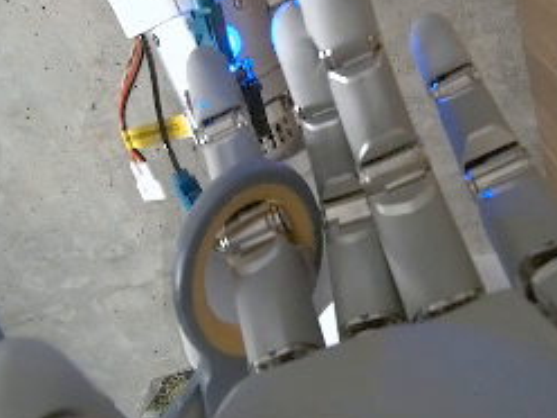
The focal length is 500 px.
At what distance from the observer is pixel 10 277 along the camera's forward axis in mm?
1132

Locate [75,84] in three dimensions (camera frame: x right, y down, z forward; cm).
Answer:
(-35.3, -20.2, 89.2)

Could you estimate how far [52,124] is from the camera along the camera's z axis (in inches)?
36.79

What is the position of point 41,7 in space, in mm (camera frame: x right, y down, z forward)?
(-384, -302, 832)

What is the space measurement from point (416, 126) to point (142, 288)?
66.2 centimetres

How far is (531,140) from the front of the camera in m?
0.857

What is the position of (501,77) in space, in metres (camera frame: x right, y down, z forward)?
(0.373, -0.201, 0.811)

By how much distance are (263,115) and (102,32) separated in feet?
2.429

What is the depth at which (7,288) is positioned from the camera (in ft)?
3.772

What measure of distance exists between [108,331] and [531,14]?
1041 mm

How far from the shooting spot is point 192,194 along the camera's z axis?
0.791 feet

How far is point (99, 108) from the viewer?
911 mm

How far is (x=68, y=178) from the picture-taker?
0.991m

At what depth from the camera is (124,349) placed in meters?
1.216

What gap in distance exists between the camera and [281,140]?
0.727 ft
